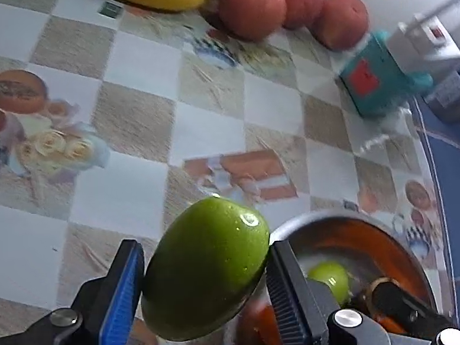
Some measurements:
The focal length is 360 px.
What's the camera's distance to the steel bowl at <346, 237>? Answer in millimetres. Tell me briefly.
Estimated at 302 millimeters.
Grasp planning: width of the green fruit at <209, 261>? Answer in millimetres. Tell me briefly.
I'd estimate 34 millimeters.
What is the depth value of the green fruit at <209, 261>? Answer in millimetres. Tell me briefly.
Depth: 106 millimeters.
